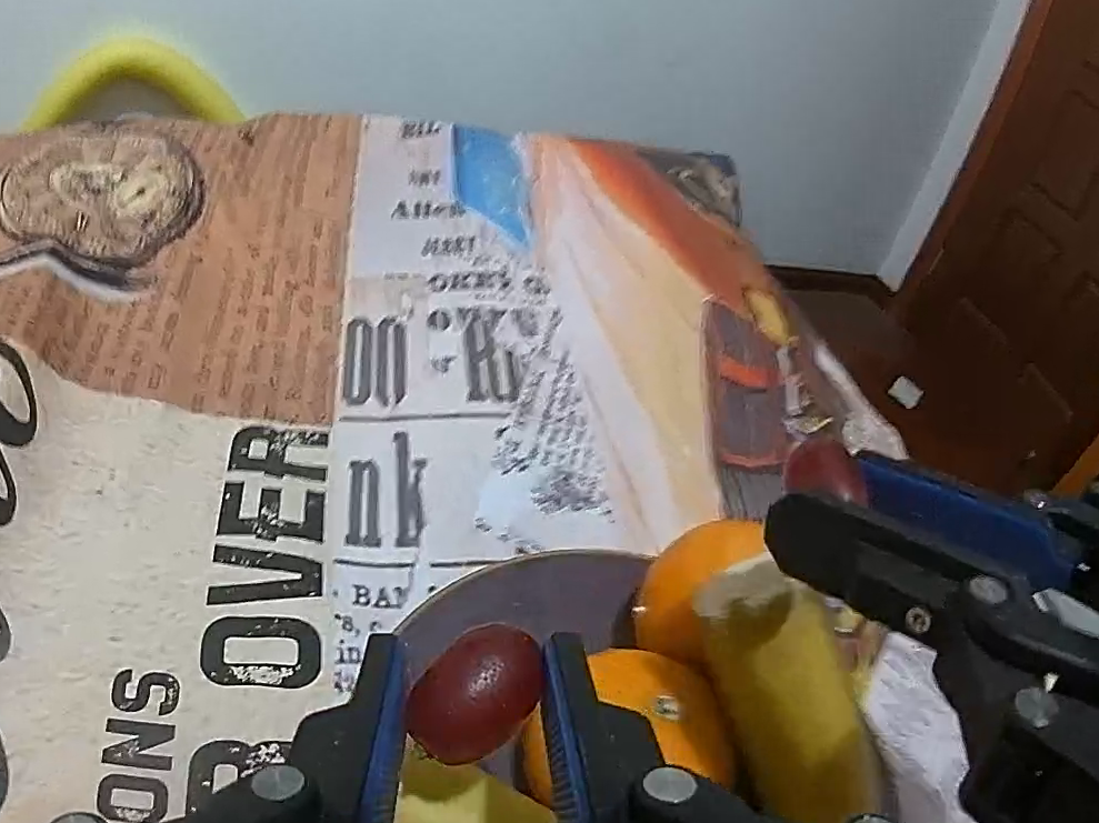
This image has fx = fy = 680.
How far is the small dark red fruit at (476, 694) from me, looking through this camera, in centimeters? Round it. The camera is 11 centimeters from the small dark red fruit at (476, 694).
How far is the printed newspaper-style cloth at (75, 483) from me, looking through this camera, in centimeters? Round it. The camera is 23 centimeters from the printed newspaper-style cloth at (75, 483).
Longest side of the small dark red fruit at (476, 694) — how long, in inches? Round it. 1 inch end to end.
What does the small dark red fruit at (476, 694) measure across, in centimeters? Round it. Best guess: 2 centimeters.
